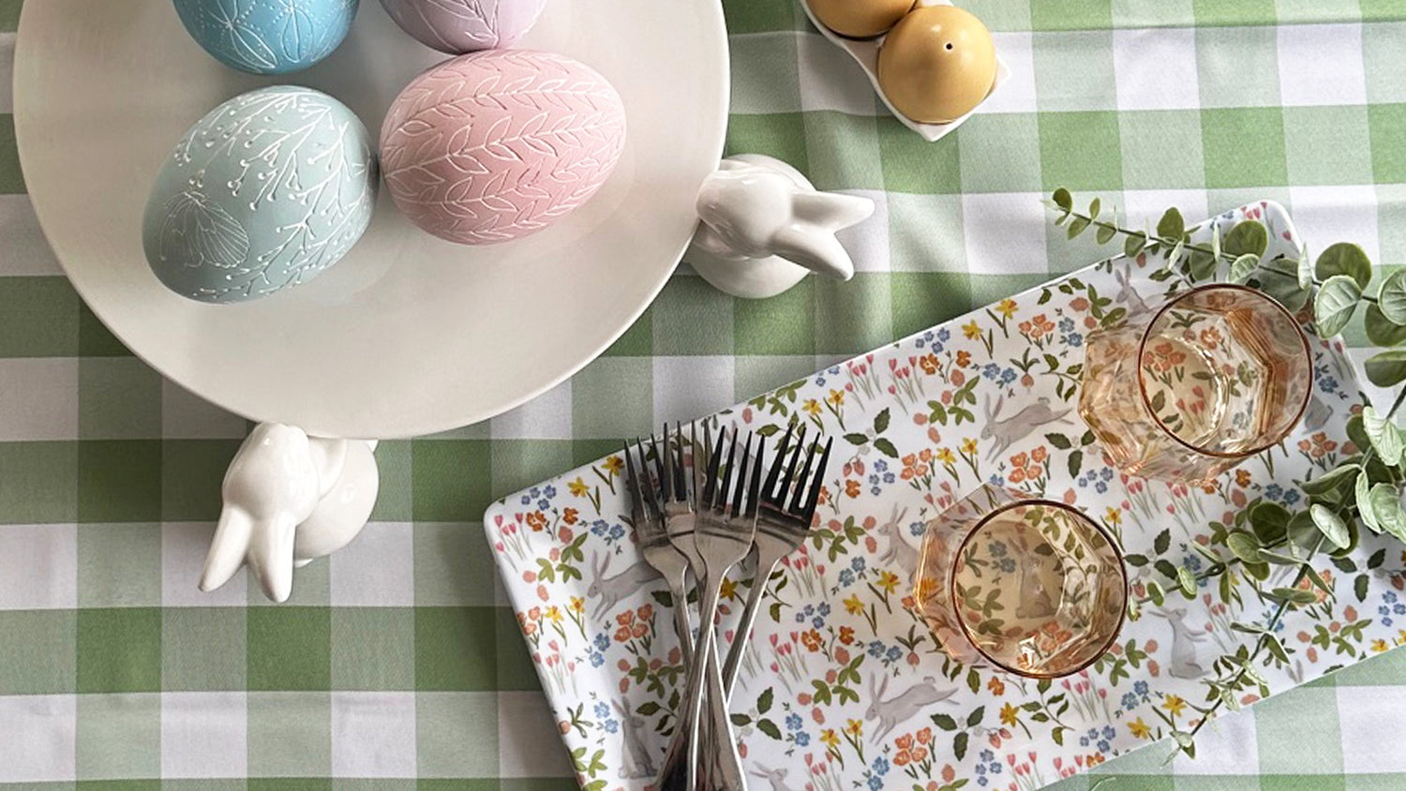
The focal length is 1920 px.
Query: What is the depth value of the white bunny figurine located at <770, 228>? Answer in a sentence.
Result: The distance from the camera to the white bunny figurine located at <770, 228> is 738mm.
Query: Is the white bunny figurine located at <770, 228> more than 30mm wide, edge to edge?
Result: Yes.
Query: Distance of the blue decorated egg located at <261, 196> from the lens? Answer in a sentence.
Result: The blue decorated egg located at <261, 196> has a depth from the camera of 688mm.
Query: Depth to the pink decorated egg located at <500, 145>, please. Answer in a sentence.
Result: The estimated depth of the pink decorated egg located at <500, 145> from the camera is 699mm.
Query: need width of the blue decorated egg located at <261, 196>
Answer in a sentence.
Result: For the blue decorated egg located at <261, 196>, the width is 69mm.
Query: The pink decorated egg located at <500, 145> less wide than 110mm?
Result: Yes.
